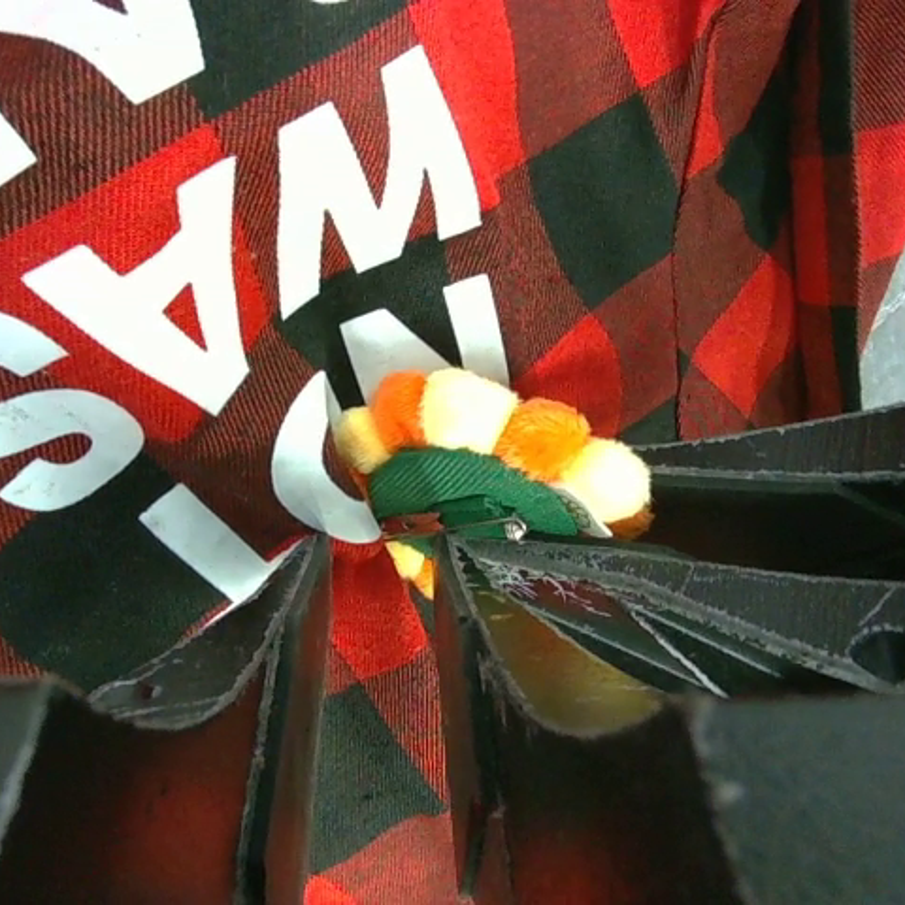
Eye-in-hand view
Left/right offset of the small flower-like brooch at 491,444 with respect to the end effector? Roughly is fine.
Just about 19 millimeters to the right.
